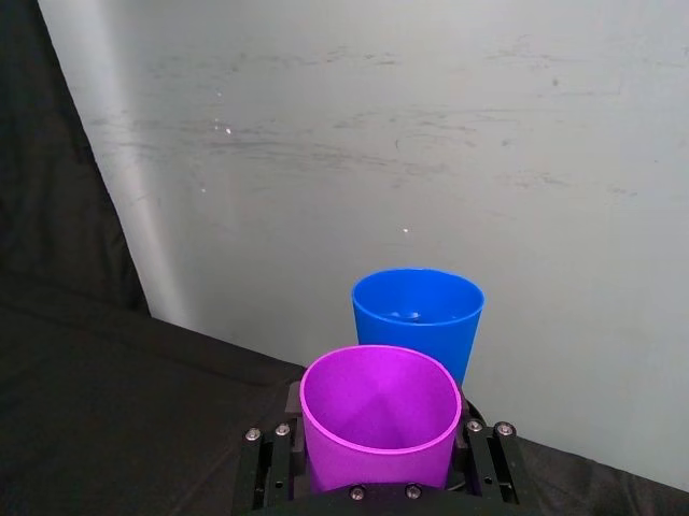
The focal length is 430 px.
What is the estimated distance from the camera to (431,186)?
603mm

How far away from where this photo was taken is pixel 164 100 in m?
0.77

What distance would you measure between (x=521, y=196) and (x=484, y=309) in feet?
0.60

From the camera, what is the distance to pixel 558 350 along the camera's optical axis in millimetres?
618

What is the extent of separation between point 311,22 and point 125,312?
0.46 meters

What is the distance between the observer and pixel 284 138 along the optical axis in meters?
0.68

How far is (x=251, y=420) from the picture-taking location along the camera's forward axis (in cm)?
36.7

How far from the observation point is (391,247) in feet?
2.21

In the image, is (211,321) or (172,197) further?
(211,321)

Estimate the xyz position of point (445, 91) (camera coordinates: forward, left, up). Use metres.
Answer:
(0.543, -0.130, 0.215)

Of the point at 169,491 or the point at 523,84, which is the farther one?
the point at 523,84

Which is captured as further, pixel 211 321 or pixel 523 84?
pixel 211 321

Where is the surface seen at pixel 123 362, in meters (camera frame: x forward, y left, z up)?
(0.448, 0.235, -0.111)

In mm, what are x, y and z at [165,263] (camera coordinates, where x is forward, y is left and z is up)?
(972, 410, -12)

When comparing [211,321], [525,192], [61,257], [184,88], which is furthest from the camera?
[211,321]

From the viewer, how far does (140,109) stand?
2.632ft

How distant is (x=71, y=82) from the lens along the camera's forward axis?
77.2cm

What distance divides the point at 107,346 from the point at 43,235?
42.4cm

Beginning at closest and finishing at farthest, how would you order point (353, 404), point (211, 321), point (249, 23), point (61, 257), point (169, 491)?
point (353, 404) → point (169, 491) → point (249, 23) → point (61, 257) → point (211, 321)

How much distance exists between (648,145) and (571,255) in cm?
15.4

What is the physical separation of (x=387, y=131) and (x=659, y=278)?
395mm

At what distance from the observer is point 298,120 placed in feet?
2.16

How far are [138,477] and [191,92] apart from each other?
62.2 cm
